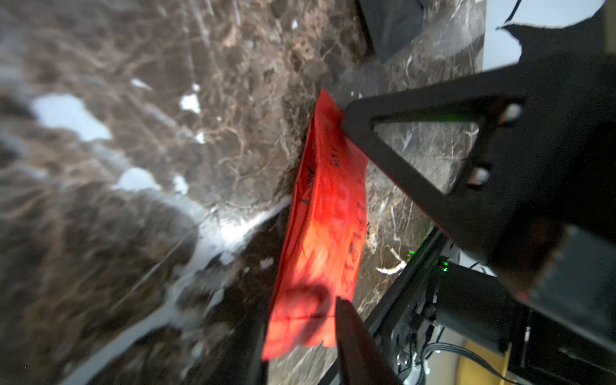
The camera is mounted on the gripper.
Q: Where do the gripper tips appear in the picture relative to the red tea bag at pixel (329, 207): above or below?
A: Below.
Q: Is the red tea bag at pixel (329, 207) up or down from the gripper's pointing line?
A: Up.
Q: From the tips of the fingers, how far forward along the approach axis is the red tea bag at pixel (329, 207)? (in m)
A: 0.014 meters.
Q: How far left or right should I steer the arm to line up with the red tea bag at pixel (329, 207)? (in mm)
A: Right by 11 millimeters.
